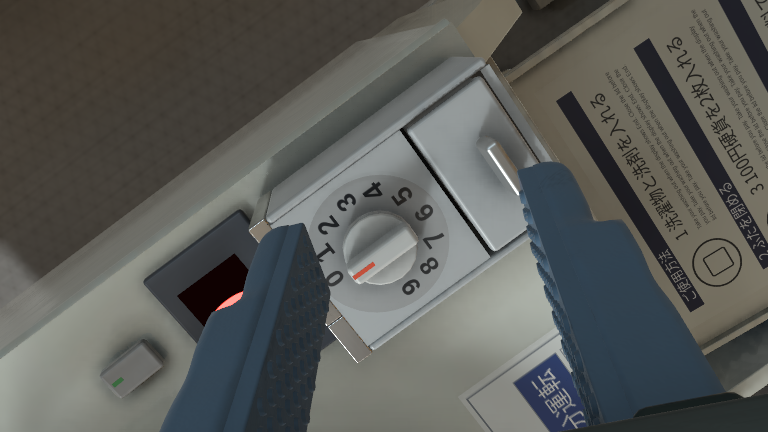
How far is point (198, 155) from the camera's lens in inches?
40.64

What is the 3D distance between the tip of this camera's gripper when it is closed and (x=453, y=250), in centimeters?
12.5

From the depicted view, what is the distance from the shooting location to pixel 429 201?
0.27 metres

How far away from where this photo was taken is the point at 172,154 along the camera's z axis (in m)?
1.03

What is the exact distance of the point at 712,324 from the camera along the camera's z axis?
29.59 inches

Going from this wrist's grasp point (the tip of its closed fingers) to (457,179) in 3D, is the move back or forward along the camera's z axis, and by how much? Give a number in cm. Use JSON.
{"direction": "forward", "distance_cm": 11.3}

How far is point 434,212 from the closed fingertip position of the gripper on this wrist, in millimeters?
119

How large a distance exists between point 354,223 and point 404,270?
1.07 inches

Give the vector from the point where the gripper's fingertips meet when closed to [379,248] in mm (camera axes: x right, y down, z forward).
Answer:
(-9, 8, 103)

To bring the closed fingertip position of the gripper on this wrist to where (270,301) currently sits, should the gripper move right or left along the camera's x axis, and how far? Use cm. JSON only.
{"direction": "left", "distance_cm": 2.9}

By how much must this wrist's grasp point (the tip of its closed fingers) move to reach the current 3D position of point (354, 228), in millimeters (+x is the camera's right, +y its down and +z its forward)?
(-19, 1, 109)

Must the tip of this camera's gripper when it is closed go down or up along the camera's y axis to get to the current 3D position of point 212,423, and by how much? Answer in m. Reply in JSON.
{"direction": "down", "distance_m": 0.026}

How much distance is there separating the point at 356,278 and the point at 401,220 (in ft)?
0.09

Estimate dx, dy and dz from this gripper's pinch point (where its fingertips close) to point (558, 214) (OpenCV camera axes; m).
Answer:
(0.023, -0.004, -0.030)

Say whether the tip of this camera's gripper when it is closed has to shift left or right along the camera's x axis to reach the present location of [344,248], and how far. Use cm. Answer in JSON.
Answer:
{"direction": "left", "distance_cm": 2.3}

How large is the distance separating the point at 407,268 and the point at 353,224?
27mm

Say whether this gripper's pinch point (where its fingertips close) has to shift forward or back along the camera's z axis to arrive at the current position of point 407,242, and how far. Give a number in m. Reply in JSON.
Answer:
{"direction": "forward", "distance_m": 0.103}

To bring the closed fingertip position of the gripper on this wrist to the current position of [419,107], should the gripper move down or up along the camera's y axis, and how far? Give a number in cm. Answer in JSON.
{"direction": "up", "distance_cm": 4.5}

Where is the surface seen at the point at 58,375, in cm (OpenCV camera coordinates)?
(-15.5, 7.6, 32.7)

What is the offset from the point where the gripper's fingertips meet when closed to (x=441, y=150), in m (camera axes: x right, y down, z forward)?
(0.014, -0.029, 0.110)
